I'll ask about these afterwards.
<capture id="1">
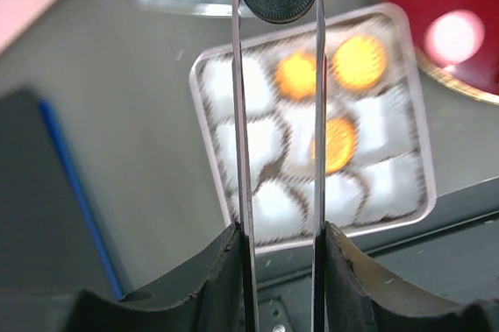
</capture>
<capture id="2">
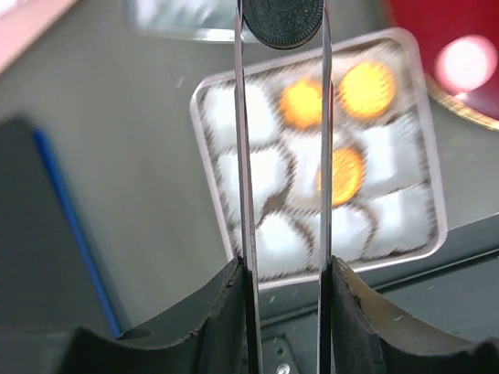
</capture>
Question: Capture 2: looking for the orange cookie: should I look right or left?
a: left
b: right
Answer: b: right

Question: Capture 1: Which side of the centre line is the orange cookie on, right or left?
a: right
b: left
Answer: a: right

